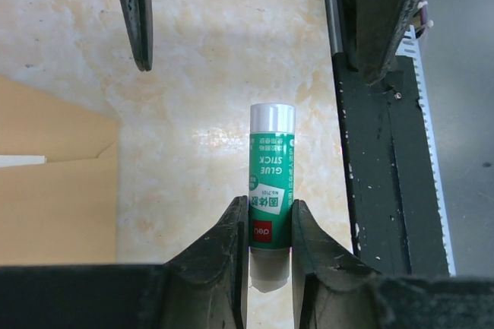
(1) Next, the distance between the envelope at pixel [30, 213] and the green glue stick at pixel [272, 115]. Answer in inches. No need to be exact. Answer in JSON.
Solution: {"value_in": 9}
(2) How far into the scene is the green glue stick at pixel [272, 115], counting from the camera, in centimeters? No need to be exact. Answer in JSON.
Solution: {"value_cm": 13}
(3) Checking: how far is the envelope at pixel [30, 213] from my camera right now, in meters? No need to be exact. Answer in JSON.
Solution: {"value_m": 0.26}
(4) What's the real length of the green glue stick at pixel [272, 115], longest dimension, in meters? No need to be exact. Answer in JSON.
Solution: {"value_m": 0.08}
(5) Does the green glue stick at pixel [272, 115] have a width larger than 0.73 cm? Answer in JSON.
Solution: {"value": true}
